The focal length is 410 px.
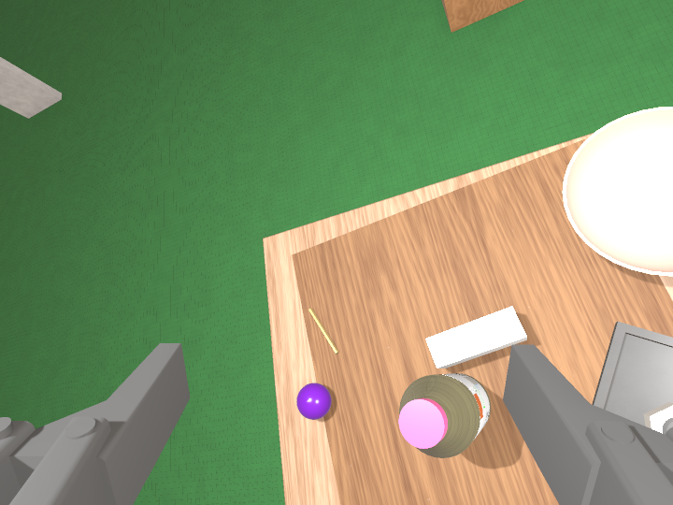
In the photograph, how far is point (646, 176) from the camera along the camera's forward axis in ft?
1.317

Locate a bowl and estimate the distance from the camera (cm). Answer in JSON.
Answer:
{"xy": [625, 191], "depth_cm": 40.6}

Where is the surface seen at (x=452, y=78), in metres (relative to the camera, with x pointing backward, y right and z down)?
(-1.364, 0.389, -0.582)

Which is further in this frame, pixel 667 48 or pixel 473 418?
pixel 667 48

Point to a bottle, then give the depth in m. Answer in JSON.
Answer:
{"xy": [452, 415], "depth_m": 0.285}

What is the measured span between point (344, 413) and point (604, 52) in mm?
1295

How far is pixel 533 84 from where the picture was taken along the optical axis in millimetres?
1245

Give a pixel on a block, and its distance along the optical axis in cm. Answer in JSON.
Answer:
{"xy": [476, 339], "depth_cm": 38.8}

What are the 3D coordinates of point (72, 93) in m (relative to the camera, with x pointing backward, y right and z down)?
(-2.349, -1.519, -0.911)

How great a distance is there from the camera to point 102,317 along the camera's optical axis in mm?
1775

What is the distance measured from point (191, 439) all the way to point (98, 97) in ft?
6.130

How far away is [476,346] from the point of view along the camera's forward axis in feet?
1.268

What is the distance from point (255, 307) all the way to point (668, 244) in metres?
1.251

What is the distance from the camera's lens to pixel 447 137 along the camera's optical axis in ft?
4.324

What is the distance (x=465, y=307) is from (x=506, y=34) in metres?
1.237

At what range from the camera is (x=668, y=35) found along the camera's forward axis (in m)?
1.123

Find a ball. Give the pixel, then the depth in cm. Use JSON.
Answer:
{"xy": [313, 401], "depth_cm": 44.9}

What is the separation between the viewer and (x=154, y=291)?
5.528 feet

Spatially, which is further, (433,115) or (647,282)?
(433,115)

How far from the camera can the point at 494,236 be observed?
0.451 metres

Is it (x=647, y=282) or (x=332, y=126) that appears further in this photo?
(x=332, y=126)
